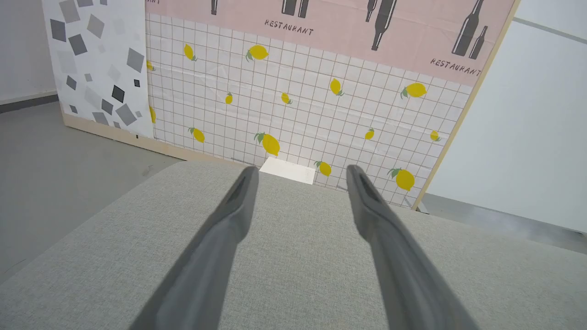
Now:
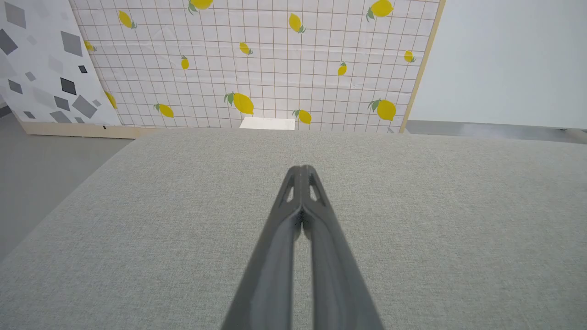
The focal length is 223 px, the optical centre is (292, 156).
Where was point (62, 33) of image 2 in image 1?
[130, 49]
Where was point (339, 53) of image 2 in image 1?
[370, 119]
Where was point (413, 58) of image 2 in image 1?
[439, 138]
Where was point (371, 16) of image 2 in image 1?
[405, 95]
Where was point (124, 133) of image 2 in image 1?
[154, 146]
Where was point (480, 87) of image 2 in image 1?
[500, 176]
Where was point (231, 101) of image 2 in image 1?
[260, 140]
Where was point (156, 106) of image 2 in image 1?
[190, 129]
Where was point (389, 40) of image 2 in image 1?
[418, 118]
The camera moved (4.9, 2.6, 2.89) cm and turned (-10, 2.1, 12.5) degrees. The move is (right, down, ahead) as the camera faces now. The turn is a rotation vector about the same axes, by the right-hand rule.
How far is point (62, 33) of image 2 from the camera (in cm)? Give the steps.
In image 1: (130, 49)
Lens distortion: too large to triangulate
Depth ≈ 78.2 cm
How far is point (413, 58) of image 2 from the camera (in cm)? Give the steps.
In image 1: (439, 138)
Lens distortion: small
With the camera's turn undone = (439, 138) rotated by (10, -2.1, -12.5) degrees = (422, 67)
Shift in x = 422 − 413 = 9 px, too small to triangulate
Depth ≈ 80.8 cm
